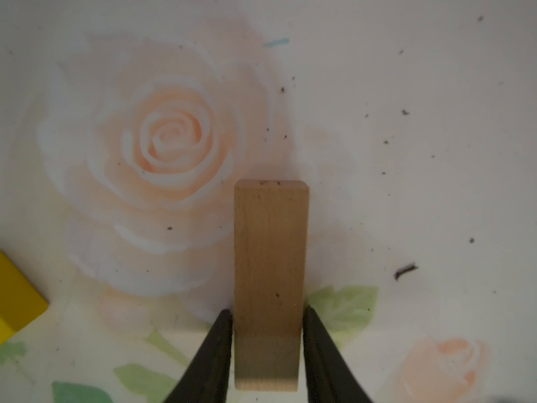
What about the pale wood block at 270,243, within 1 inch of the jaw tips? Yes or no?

no

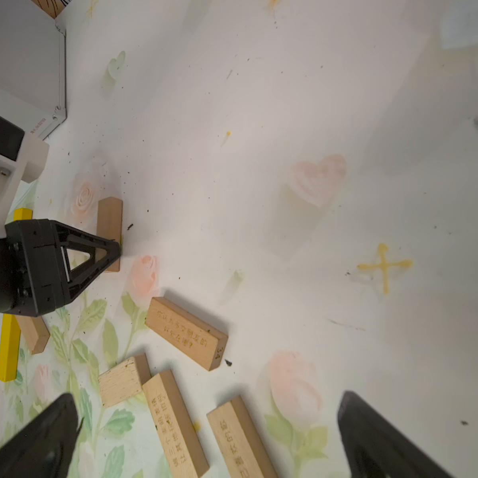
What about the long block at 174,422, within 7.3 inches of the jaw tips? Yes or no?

yes

